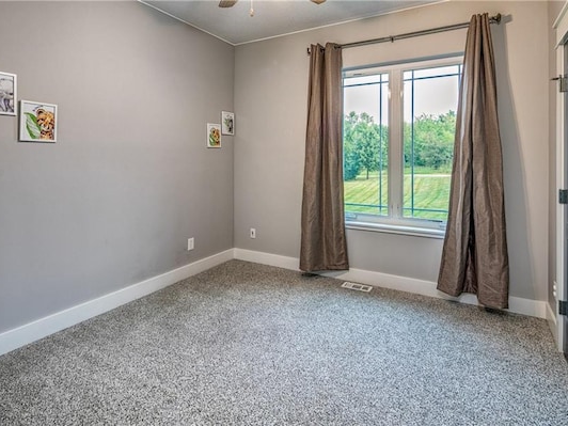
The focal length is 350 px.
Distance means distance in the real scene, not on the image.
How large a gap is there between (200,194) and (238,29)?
1.82 m

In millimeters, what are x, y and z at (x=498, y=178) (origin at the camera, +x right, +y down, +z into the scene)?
(1716, -274, 2750)

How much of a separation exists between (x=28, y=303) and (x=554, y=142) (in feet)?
12.6

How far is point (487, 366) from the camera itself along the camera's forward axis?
6.87 ft

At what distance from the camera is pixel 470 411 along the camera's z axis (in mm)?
1716

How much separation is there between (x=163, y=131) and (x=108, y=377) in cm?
222

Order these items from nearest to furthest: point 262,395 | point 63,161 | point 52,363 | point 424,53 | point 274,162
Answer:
point 262,395 → point 52,363 → point 63,161 → point 424,53 → point 274,162

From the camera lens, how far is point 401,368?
2.10 metres

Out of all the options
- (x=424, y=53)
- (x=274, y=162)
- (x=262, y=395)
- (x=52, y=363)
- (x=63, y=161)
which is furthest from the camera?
(x=274, y=162)

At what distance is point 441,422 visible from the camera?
1.65 metres

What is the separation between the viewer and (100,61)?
2.84 metres

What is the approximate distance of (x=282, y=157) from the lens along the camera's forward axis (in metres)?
4.03

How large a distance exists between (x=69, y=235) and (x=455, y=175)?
313cm

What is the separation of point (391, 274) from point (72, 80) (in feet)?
10.5

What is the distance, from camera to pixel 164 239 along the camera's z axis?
3525mm

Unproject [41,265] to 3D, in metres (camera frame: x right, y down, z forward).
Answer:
(-1.72, 0.37, 2.54)

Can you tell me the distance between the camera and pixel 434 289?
10.5 ft

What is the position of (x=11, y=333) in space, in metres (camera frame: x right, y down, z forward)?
(-1.81, 0.80, 2.38)

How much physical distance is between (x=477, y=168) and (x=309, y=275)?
6.42ft

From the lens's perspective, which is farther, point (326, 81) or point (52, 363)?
point (326, 81)

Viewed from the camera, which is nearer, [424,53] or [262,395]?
[262,395]

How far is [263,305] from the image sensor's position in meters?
3.05
